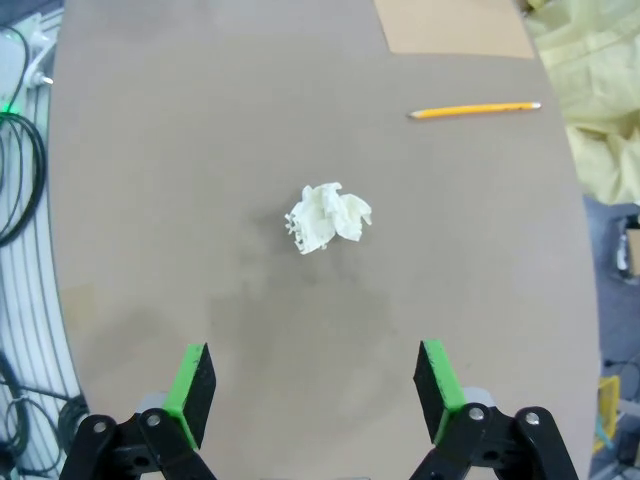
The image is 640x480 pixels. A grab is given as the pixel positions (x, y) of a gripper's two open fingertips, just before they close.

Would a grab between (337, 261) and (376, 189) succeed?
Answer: Yes

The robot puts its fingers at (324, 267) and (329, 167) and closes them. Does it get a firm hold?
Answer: Yes

